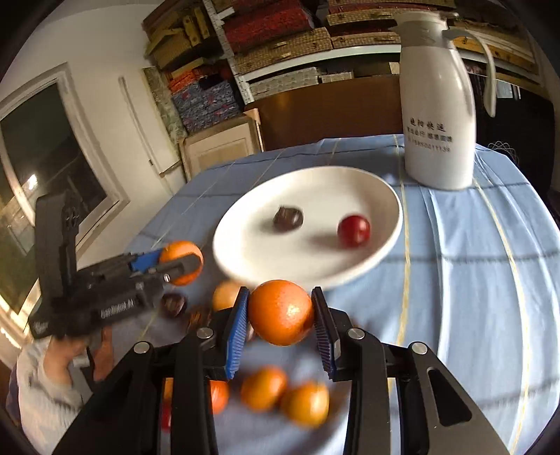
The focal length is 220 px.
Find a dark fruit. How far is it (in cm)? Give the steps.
Position in the image: (352, 231)
Edge pixels: (353, 215), (353, 247)
Apparent span = 247 - 215 = 32 px
Actual span ≈ 3.6 cm
Depth = focal length × actual span / apparent span = 220 × 3.6 / 32 = 24.8 cm
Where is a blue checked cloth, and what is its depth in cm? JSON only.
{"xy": [457, 277], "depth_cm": 17.3}
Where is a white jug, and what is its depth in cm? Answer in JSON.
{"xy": [436, 90], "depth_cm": 19.1}
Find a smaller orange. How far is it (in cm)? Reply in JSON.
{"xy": [263, 387], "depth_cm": 13.8}
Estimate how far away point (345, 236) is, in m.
0.23
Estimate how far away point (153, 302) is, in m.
0.13
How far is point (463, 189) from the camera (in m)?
0.26
